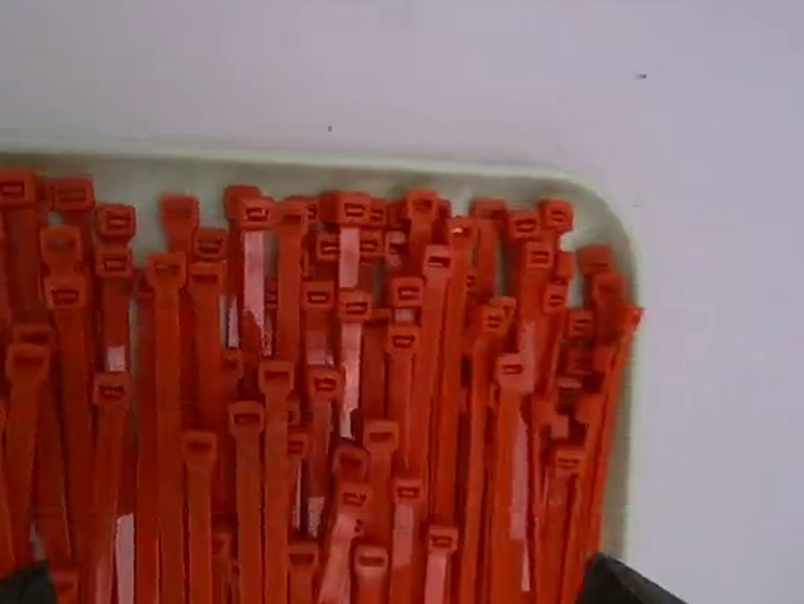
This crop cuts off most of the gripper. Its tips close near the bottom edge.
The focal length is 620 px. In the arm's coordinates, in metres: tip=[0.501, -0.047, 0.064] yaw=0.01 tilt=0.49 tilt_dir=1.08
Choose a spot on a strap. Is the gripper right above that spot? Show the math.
Strap: at (198, 443)
Where the gripper would land: (251, 490)
Error right in the picture ~ -0.014 m
Error up in the picture ~ 0.013 m
Picture right, in the arm's axes = (cos(yaw), sin(yaw)) = (cos(0.01), sin(0.01)) = (1.000, 0.010)
Picture up, in the arm's axes = (-sin(yaw), cos(yaw)) = (-0.010, 1.000)
Move = error right * picture right + error up * picture up = -0.014 * (1.000, 0.010) + 0.013 * (-0.010, 1.000) = (-0.014, 0.013) m
Target = tip + move = (0.501, -0.047) + (-0.014, 0.013) = (0.487, -0.034) m
Length of the move = sqrt((-0.014)**2 + 0.013**2) = 0.019 m
Lined up (within 0.02 m)? 0.019 < 0.02, so yes
